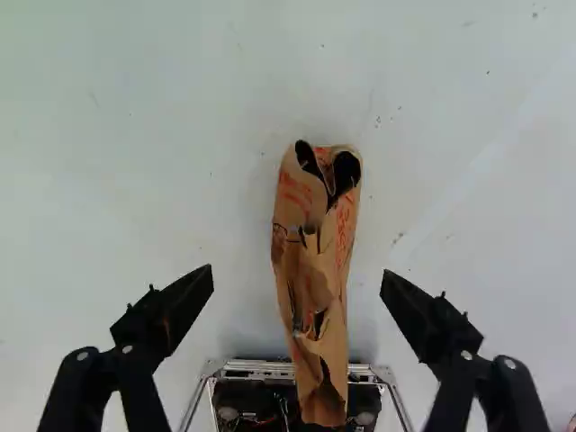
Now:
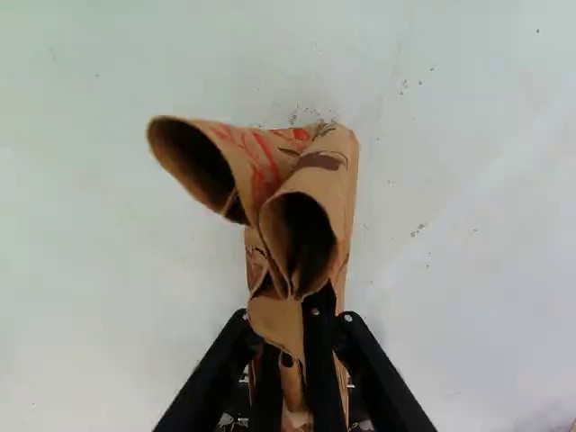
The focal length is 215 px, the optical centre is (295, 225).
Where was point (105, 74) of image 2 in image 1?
[139, 114]
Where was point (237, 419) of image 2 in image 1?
[241, 415]
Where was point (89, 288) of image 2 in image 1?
[111, 293]
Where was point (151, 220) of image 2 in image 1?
[170, 232]
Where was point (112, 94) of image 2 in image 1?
[144, 130]
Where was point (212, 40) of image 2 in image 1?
[226, 89]
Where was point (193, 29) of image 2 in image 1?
[210, 80]
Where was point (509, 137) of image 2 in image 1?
[472, 158]
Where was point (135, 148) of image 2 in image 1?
[160, 172]
